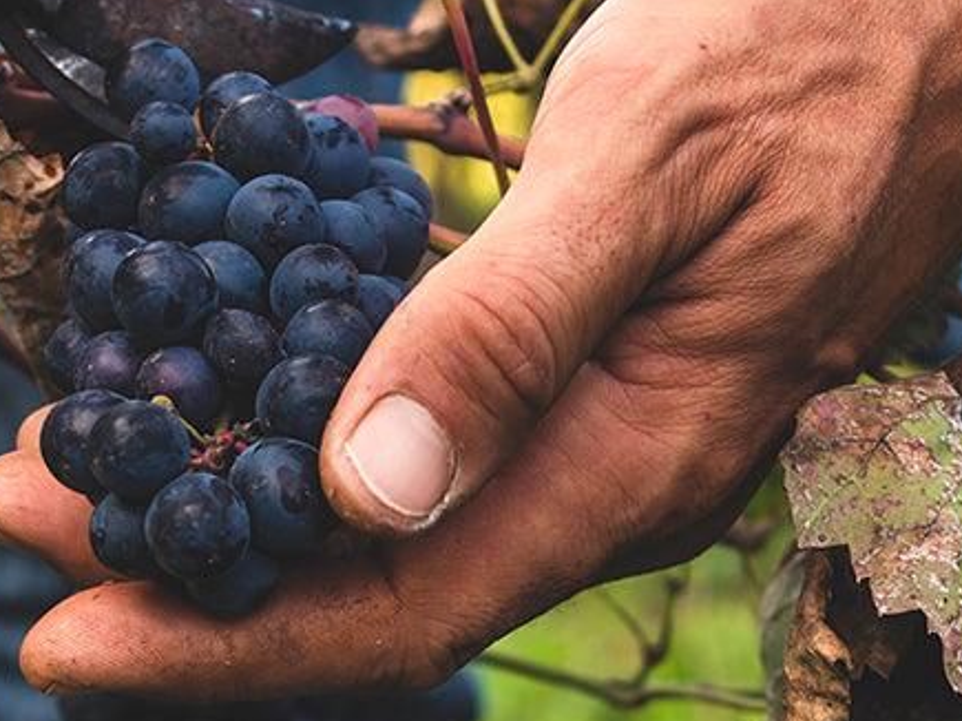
Q: So how far away from us is the green vine leaf located at (x=934, y=556) in this picture?
A: 37 cm
Q: Could you estimate how far the single grape located at (x=284, y=496) is from the camera?
A: 36 cm
Q: Need depth of the hanging grape bunch located at (x=220, y=321) from the camera.
A: 37 cm
Q: How far off is the spot at (x=98, y=445) from whoever took this picture?
A: 36 cm
Q: The spot at (x=297, y=257) is how far from the camera?
A: 37 cm
